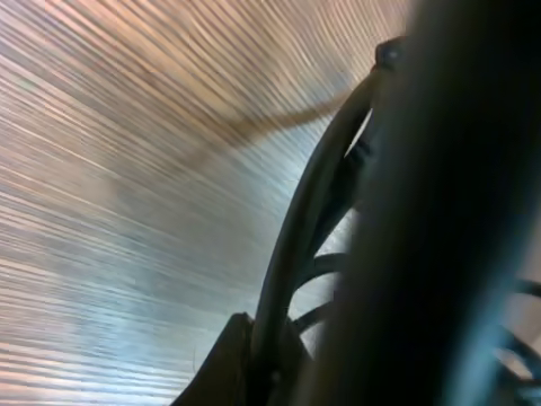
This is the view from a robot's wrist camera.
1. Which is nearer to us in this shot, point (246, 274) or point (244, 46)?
Point (244, 46).
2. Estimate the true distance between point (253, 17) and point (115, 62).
Around 5.1 centimeters.
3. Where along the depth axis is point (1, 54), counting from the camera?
Around 10.0 centimeters.
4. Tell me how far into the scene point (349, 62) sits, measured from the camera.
Around 16.3 centimeters.
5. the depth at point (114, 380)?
Around 19.2 centimeters.
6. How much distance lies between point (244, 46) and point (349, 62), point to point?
Around 5.3 centimeters.
